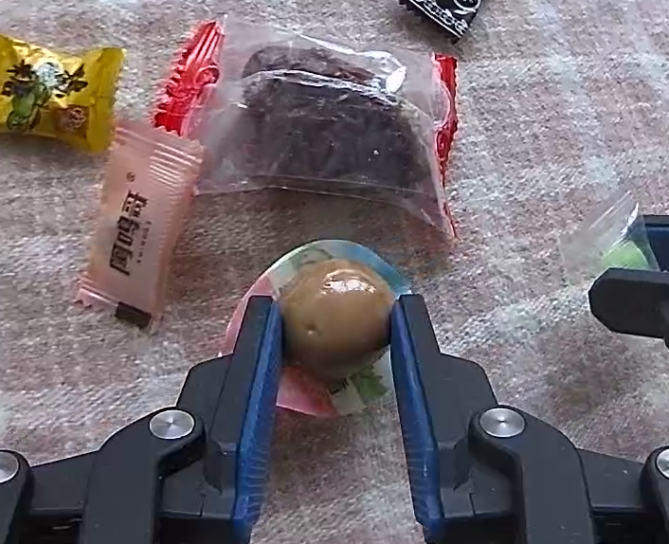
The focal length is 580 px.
- the wrapped brown snack @ (x=334, y=313) camera range (cm): 12.3
- point (x=129, y=133)/point (x=211, y=220) farther from lens: point (x=211, y=220)
- point (x=552, y=101) camera range (cm): 18.2
- viewer distance to point (x=385, y=439) (cm): 14.8
